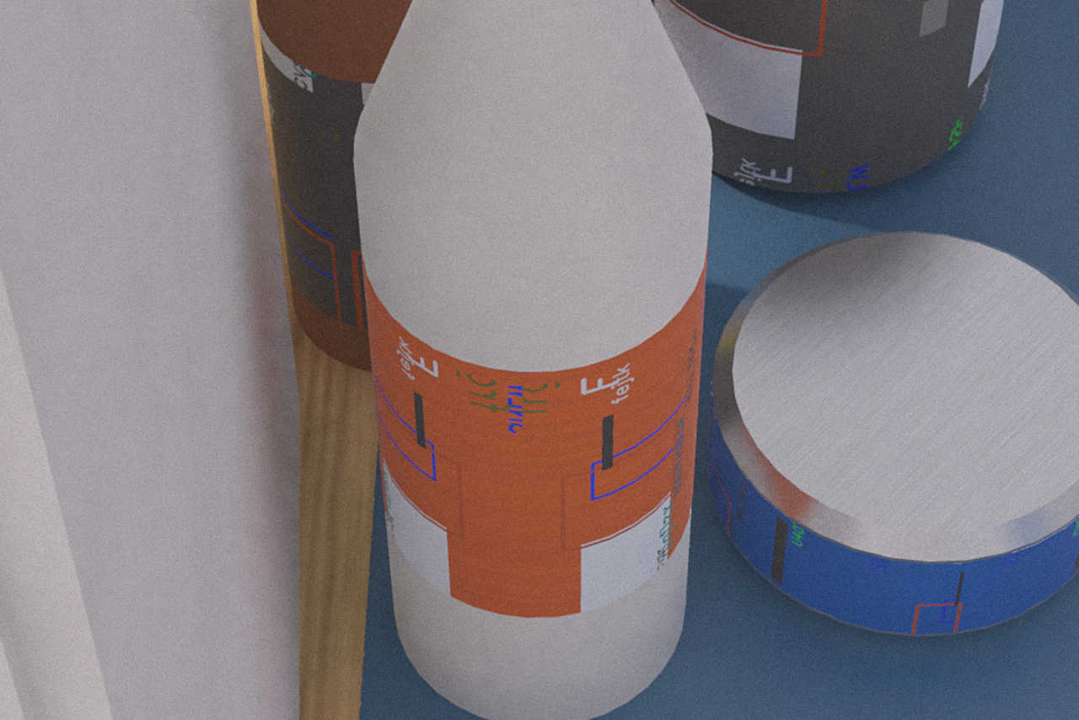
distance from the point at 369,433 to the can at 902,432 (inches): 4.6
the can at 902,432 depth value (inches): 21.9
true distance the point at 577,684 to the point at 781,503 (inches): 2.1
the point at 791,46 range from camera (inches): 23.5
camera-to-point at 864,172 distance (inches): 24.8
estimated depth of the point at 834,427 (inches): 21.9
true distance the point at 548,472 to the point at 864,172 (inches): 6.8
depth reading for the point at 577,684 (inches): 21.4
